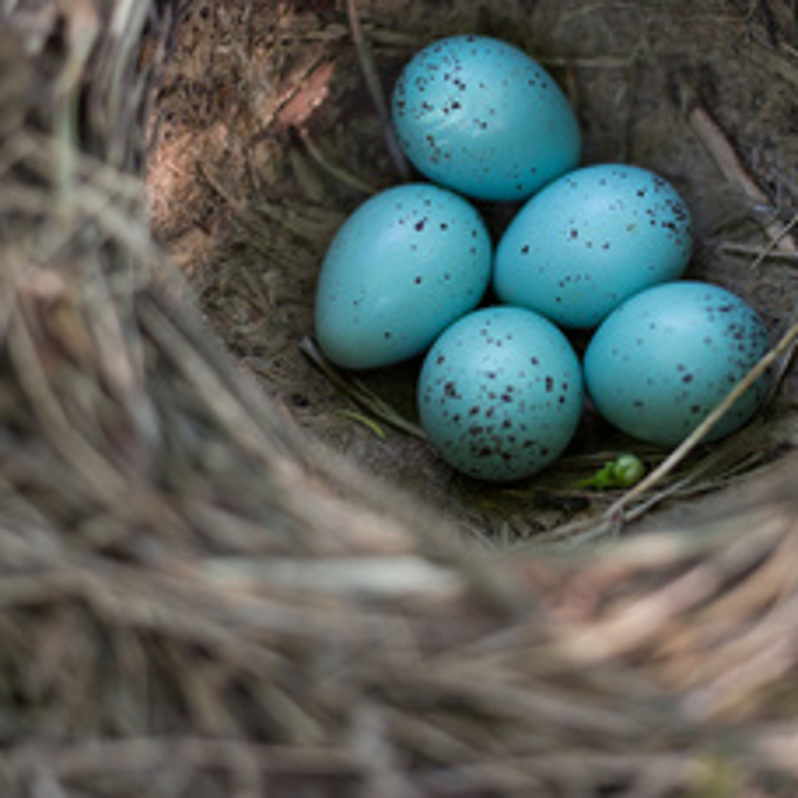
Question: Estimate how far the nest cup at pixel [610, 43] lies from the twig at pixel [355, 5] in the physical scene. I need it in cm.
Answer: 3.8 centimeters

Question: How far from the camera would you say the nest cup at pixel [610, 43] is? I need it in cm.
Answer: 29.4 centimeters

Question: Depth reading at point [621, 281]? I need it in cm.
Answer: 27.6 centimeters

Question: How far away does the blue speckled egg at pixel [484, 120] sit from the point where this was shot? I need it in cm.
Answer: 27.8 centimeters

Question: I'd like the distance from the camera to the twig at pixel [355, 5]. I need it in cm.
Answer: 28.1 centimeters

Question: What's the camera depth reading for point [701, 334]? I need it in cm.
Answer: 26.4 centimeters

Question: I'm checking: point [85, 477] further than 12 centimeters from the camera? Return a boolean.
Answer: true

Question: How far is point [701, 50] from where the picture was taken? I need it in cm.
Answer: 28.6 centimeters

